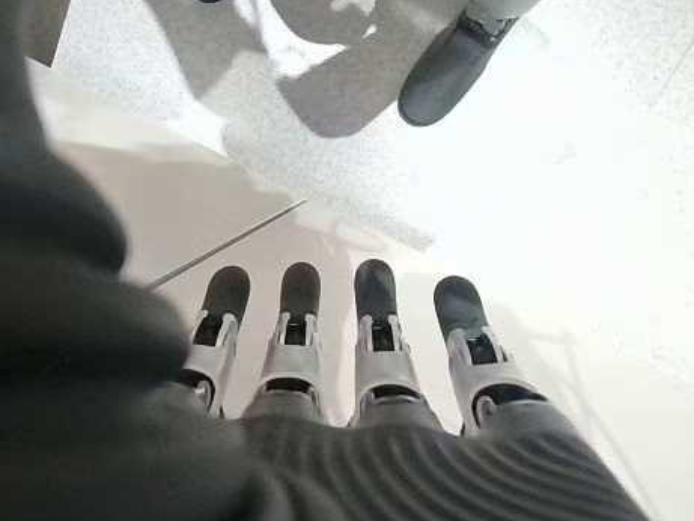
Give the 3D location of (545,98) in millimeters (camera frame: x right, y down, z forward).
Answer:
(202, -166, 497)

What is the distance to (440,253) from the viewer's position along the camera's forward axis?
1.765ft

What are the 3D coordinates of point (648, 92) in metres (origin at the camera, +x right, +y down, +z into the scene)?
(0.293, -0.164, 0.482)

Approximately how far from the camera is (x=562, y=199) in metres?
0.520

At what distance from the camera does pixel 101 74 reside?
521 mm

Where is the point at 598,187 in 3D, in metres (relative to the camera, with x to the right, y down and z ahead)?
(0.264, -0.076, 0.511)

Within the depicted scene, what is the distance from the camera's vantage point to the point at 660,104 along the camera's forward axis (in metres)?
0.483

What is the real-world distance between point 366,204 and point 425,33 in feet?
0.599

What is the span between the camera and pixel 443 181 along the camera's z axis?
20.78 inches

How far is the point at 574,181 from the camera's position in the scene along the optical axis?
20.20 inches

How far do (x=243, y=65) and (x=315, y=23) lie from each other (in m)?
0.091

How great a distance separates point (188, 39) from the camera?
0.509m

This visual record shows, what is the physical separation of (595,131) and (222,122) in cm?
40.3

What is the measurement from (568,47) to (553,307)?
271 mm

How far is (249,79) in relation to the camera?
20.29 inches

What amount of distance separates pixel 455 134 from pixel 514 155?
67 mm

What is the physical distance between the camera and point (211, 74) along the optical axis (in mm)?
516

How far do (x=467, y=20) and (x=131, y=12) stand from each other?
0.367 metres
